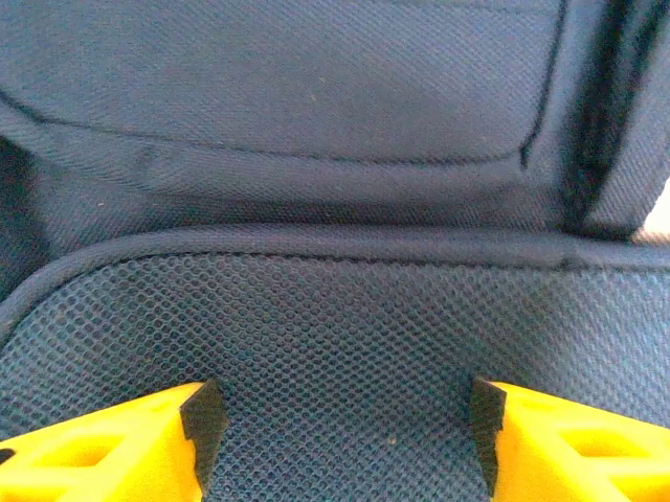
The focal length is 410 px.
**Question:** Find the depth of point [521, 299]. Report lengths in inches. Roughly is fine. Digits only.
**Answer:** 4

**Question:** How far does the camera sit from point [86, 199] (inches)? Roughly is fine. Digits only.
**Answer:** 4

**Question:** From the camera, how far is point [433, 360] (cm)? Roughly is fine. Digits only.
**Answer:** 10

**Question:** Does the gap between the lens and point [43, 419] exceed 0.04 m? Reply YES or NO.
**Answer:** YES

